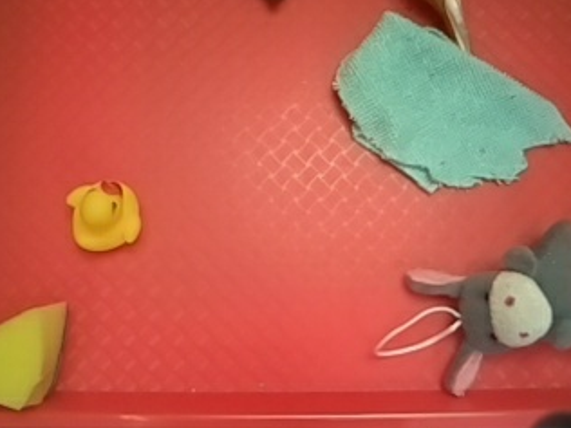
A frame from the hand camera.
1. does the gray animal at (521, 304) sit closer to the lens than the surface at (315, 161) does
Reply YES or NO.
YES
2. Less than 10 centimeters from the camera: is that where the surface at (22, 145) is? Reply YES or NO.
NO
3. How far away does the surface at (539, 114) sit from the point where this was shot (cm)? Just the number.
29.8
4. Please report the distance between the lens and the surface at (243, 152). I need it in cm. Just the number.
30.1
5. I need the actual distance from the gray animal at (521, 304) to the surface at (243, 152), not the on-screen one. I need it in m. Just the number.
0.149
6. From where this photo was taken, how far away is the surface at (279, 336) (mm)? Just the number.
287
